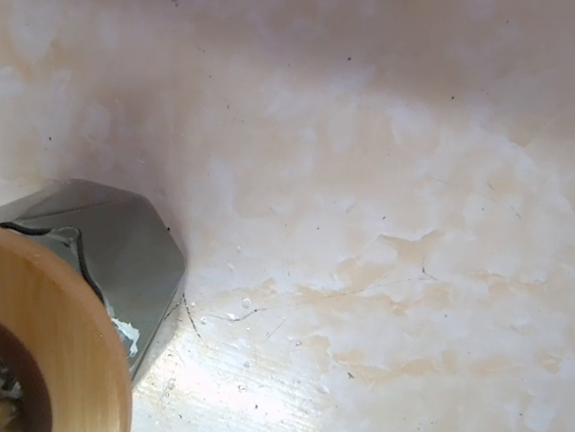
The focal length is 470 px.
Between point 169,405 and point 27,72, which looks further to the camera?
point 169,405

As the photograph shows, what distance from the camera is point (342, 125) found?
224mm

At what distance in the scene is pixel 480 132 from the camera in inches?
8.97

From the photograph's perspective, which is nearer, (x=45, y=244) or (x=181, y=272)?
(x=45, y=244)

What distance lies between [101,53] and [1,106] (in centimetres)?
5.7

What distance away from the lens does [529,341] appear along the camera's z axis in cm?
24.2

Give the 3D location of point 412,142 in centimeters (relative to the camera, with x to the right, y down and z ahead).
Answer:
(5.5, -3.2, 22.7)

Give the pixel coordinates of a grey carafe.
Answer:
[133, 256]

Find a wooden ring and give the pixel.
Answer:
(77, 375)

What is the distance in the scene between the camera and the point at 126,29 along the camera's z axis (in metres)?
0.213

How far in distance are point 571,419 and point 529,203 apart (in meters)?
0.102

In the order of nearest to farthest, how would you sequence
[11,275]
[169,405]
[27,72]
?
[11,275], [27,72], [169,405]

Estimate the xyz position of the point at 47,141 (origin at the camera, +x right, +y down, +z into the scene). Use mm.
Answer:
(-119, -35, 218)

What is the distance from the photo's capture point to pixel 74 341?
0.403 feet

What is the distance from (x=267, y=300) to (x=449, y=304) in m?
0.086

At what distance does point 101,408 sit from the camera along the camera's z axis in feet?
0.413

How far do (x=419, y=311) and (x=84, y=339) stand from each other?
6.50 inches

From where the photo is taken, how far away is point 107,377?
0.125 meters

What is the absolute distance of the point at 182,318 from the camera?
23.3 cm
